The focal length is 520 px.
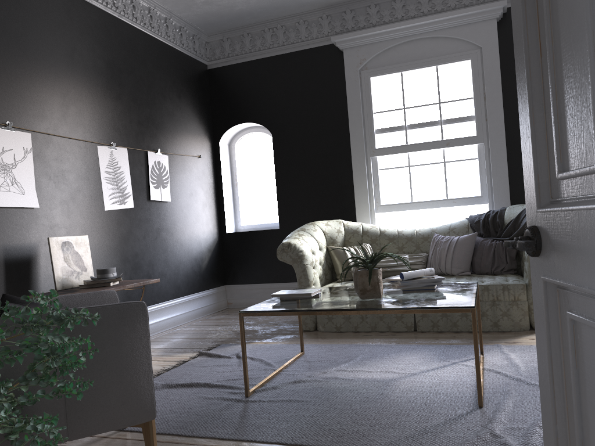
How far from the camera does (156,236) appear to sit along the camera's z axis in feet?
19.7

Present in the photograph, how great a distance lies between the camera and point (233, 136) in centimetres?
766

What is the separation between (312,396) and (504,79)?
4.67 metres

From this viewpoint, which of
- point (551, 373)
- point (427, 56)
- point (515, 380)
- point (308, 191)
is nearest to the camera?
point (551, 373)

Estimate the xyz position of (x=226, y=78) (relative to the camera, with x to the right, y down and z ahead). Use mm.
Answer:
(-1007, -2215, 7350)

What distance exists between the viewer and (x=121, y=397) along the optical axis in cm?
224

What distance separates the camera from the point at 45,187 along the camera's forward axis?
179 inches

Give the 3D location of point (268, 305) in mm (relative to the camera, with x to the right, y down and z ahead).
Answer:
(-194, 486, 3479)

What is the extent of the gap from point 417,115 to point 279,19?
2.30m

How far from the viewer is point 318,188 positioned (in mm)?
6941

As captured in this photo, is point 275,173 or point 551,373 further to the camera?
point 275,173

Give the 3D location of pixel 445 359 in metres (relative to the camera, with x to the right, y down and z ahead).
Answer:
(1.11, 0.94, 3.84)

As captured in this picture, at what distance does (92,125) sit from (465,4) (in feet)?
14.8

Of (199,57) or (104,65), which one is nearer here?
(104,65)

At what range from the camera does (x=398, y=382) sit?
338 centimetres

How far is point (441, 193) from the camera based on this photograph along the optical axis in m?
6.36

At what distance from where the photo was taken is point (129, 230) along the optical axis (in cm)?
558

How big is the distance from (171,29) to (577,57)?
247 inches

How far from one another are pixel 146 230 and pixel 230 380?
269 cm

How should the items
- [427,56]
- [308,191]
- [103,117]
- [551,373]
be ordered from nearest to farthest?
[551,373] → [103,117] → [427,56] → [308,191]

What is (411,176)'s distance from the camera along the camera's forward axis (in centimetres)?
648

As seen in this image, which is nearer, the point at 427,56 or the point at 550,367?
the point at 550,367

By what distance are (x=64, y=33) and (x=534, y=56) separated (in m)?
4.82
